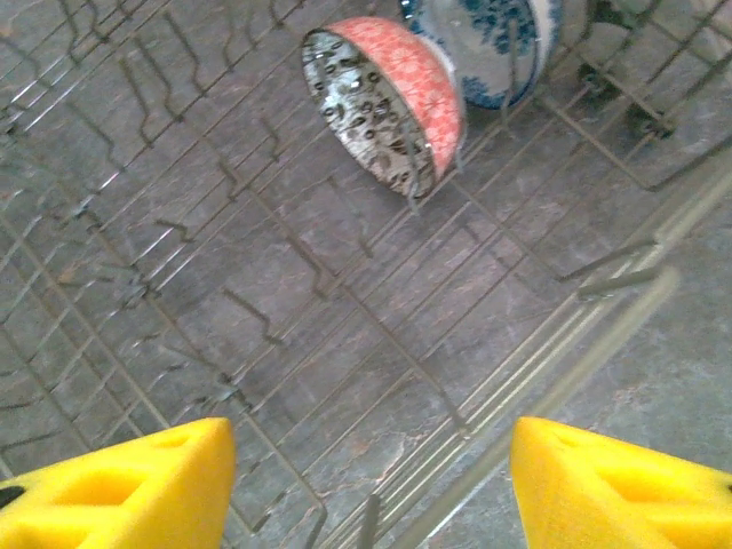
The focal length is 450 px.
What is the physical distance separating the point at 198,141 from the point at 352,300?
0.639ft

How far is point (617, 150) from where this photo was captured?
1.109 feet

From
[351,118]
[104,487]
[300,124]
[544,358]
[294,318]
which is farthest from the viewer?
[300,124]

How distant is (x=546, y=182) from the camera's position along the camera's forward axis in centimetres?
33.8

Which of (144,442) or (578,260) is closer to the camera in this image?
(144,442)

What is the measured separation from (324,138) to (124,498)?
333 mm

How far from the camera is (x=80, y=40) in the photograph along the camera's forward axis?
41.4 cm

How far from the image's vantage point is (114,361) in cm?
35.9

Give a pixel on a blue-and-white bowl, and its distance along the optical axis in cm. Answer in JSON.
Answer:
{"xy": [492, 46], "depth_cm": 31.8}

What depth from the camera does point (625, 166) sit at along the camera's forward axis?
335 millimetres

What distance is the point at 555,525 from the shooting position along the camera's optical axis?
7.3cm

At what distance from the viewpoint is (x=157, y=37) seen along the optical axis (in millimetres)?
409

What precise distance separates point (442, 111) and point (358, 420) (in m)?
0.217

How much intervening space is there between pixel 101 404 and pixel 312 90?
29.4cm

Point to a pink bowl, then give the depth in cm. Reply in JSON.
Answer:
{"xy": [389, 103], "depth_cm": 31.7}

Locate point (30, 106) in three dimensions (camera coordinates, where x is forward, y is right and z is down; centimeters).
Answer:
(41.2, -31.7, -15.2)

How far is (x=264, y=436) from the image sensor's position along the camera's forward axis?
0.333 meters

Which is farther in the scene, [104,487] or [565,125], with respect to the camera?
[565,125]

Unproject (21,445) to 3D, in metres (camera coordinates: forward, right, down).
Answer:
(0.358, -0.282, 0.141)
